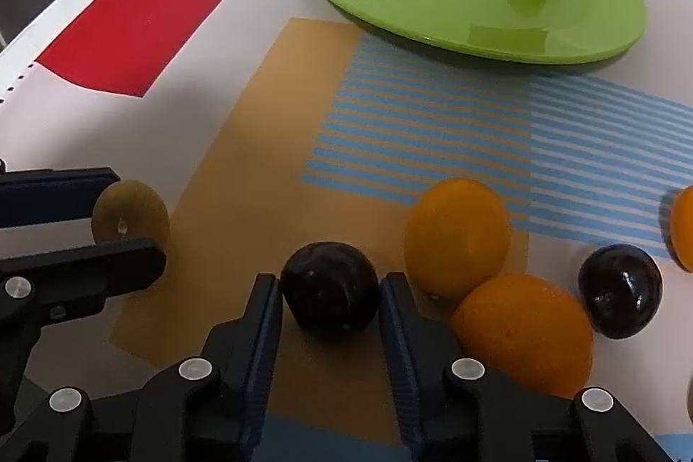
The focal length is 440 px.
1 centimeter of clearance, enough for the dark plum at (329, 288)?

no

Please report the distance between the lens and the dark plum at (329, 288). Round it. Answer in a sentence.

The estimated depth of the dark plum at (329, 288) from the camera is 11 centimeters.

